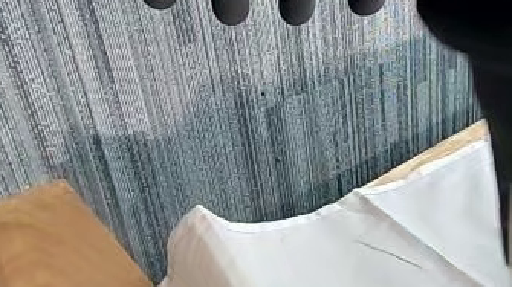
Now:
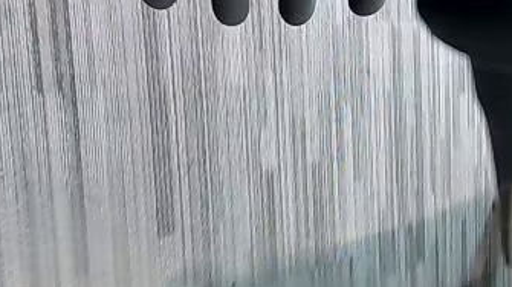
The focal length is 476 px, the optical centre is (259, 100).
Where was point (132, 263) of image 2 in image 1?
[157, 71]
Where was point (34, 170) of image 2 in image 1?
out of view
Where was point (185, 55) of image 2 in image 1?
out of view
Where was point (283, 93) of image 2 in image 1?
out of view
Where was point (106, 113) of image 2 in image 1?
out of view
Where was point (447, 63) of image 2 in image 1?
out of view
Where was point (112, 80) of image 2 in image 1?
out of view
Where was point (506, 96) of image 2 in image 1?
on the gripper
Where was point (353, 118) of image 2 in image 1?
out of view
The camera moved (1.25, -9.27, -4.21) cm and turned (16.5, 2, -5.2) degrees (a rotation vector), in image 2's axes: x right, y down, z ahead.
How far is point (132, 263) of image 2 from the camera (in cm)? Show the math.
In image 1: (157, 71)
Lens distortion: small
With the camera's turn undone = (157, 71) rotated by (-16.5, -2, 5.2) degrees = (134, 200)
Shift in y = 200 − 263 = -63 px
Pixels from centre = 200 − 100 = 100 px
Depth = (focal length × move down − pixels from centre × move ahead) / shift = (476 × (-9.27) − 100 × (-4.21)) / (-63) = (-4412.52 − (-421)) / (-63) = -3991.52 / (-63) = 63.4 cm
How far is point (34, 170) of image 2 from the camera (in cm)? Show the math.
In image 1: out of view, so can't triangulate
Depth ≈ 55.6 cm
